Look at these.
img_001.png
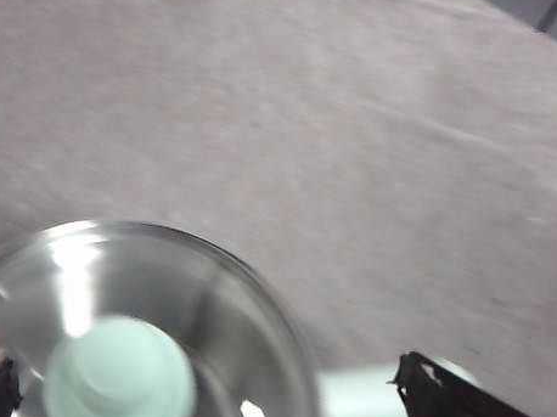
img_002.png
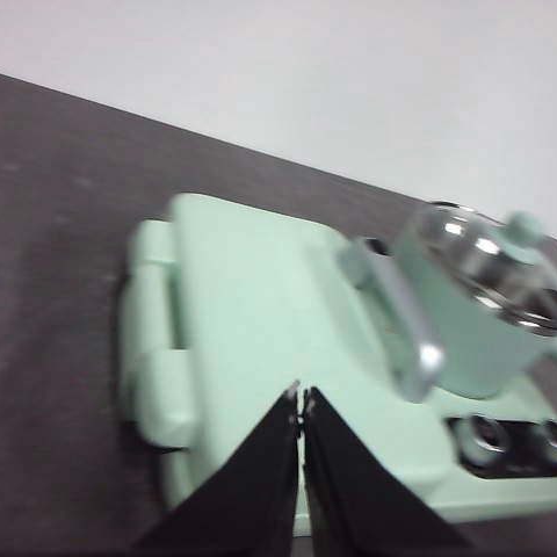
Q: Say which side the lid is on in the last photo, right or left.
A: right
